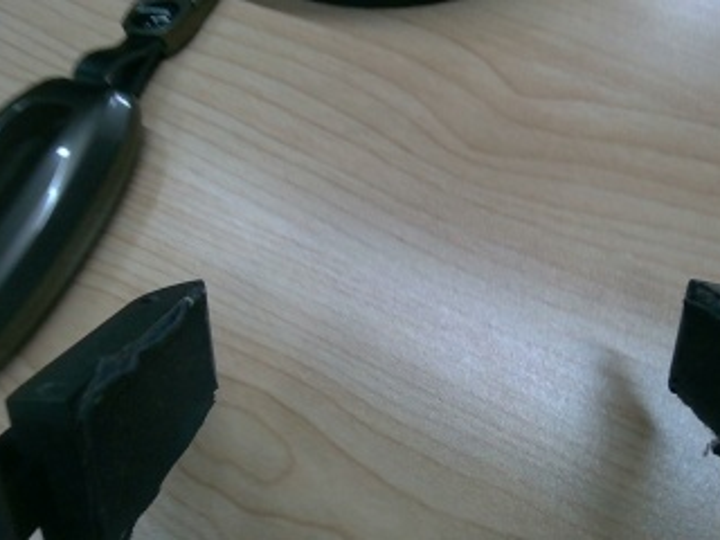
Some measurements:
Along the optical axis, the spot at (x=451, y=46) is offset behind the spot at (x=174, y=370) by 0.078 meters.
Measured from the camera, the closer of the key fob at (x=19, y=214) and the spot at (x=208, y=79) is the key fob at (x=19, y=214).
In this photo, of the spot at (x=187, y=160) and the spot at (x=199, y=464), the more distant one is the spot at (x=187, y=160).
The z-distance from the camera to the spot at (x=329, y=338) is 0.116 meters.
Along the camera's viewing axis, the spot at (x=275, y=437) is 0.108 meters out.
